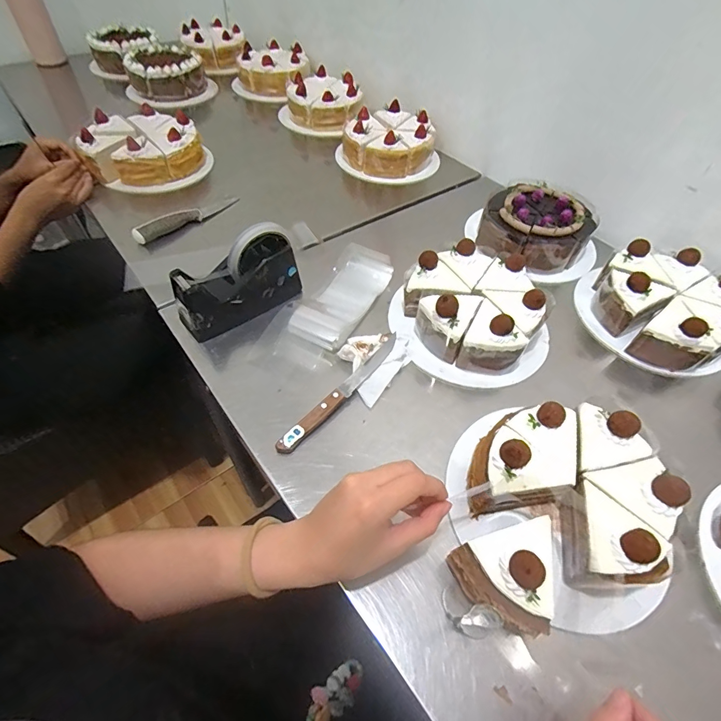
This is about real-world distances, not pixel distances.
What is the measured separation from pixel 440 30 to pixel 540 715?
3.272ft

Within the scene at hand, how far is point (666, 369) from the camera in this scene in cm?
50.5

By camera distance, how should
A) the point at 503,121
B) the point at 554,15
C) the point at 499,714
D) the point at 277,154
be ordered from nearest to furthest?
the point at 499,714, the point at 554,15, the point at 503,121, the point at 277,154

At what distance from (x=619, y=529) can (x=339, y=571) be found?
0.774 ft

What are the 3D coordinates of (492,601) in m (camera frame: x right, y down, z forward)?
(0.103, 0.188, 0.312)

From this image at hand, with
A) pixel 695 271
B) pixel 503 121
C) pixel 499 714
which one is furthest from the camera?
pixel 503 121

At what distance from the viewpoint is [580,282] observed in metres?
0.61

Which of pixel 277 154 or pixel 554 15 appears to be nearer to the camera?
pixel 554 15

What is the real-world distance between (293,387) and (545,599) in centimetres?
31.5

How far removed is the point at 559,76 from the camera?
27.26 inches

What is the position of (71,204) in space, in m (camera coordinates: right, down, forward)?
(-0.476, -0.257, 0.659)

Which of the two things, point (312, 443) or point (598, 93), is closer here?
point (312, 443)

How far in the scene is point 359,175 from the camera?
2.445ft

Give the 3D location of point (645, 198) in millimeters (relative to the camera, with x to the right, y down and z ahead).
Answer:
(504, -287, 708)

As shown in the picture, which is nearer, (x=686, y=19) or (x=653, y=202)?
(x=686, y=19)

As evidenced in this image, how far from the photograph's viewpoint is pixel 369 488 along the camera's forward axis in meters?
0.29

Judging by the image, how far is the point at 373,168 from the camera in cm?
75.4

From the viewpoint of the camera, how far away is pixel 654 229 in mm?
714

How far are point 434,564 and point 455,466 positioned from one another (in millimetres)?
100

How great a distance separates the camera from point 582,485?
362 mm

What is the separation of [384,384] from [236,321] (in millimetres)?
209

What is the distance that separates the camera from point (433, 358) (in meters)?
0.50

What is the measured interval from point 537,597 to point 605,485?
0.419 feet
